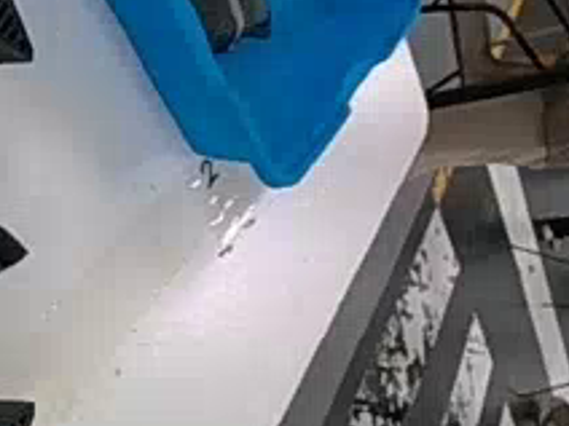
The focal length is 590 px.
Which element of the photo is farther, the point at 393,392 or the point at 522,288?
the point at 522,288

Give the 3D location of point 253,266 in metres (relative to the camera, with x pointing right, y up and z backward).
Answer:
(-0.024, -0.041, -0.442)

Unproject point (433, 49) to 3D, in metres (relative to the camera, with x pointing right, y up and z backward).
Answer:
(0.668, 0.740, -2.697)

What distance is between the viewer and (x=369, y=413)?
84.07 inches

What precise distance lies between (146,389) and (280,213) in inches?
7.41

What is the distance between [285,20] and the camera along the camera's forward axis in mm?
529

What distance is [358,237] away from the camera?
58.0 centimetres

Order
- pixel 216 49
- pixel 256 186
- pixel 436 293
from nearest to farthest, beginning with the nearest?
1. pixel 216 49
2. pixel 256 186
3. pixel 436 293

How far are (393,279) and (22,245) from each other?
2194 mm

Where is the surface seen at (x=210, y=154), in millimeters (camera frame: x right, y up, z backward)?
(-49, 38, -380)

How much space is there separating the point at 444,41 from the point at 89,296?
2763 mm

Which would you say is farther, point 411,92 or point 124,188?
point 411,92

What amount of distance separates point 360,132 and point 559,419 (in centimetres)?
423.5

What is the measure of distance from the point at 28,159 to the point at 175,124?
0.116 meters

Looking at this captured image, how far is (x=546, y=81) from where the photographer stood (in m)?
1.291

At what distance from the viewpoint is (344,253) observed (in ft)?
1.814

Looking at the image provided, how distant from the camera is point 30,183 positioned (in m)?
0.297

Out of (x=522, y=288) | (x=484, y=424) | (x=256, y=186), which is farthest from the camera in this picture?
(x=522, y=288)

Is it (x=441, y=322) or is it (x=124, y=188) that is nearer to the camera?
(x=124, y=188)

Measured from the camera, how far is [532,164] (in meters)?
1.574

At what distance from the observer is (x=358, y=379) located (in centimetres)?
209.5

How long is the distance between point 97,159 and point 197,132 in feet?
0.237

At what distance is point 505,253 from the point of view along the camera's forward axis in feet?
12.079
